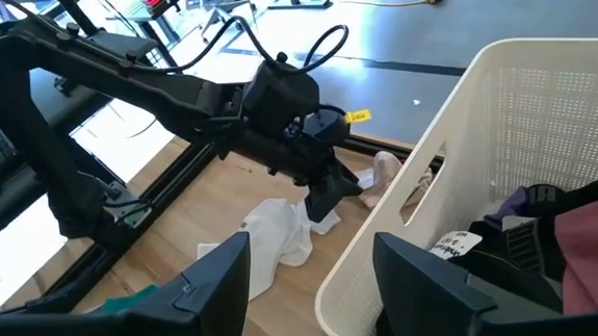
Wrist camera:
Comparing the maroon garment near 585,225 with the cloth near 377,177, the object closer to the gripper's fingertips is the maroon garment.
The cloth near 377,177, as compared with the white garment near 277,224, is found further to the right in the image.
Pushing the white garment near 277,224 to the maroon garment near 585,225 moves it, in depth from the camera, closer
